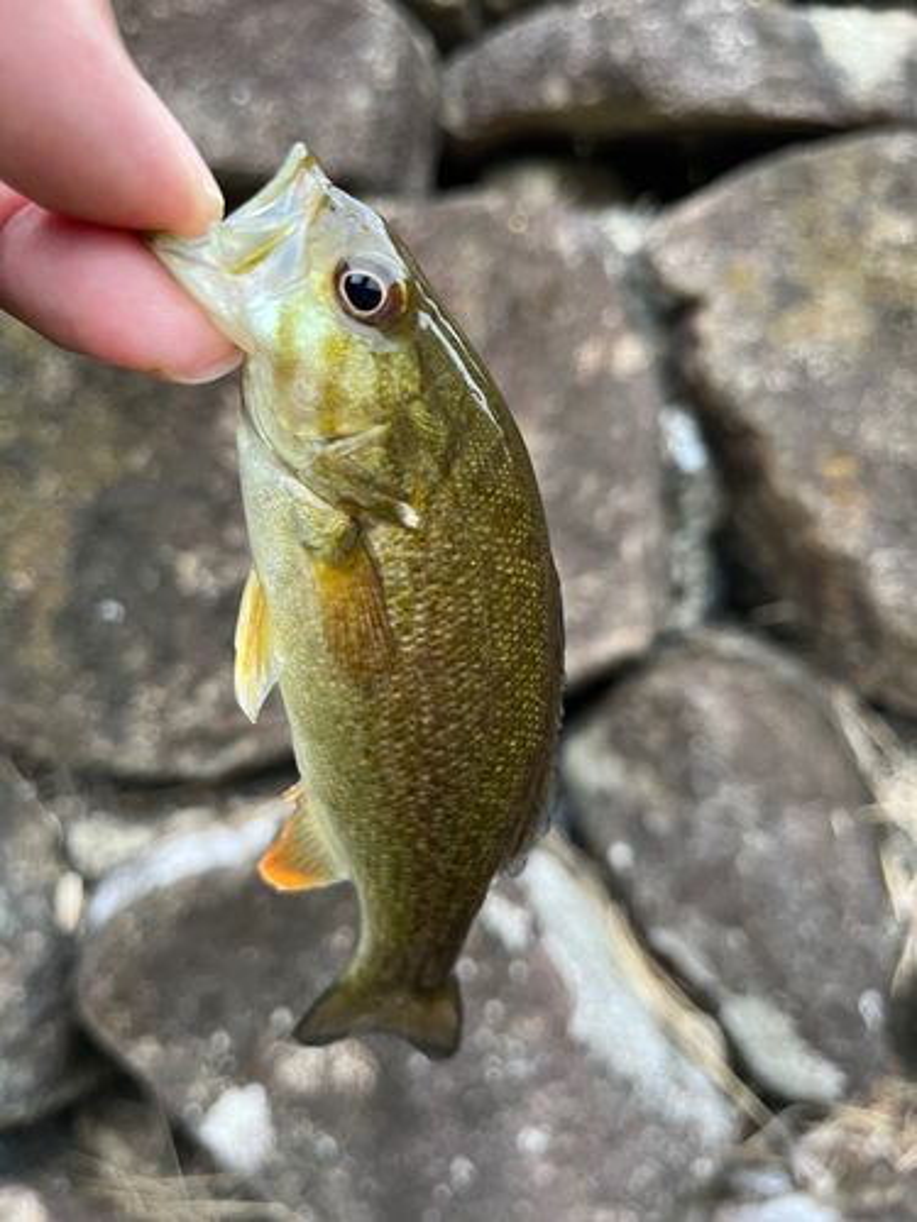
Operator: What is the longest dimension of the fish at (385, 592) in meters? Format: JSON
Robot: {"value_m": 0.117}
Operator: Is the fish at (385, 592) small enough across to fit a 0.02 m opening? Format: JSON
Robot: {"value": false}
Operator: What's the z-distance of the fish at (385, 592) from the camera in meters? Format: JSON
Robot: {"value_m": 0.131}
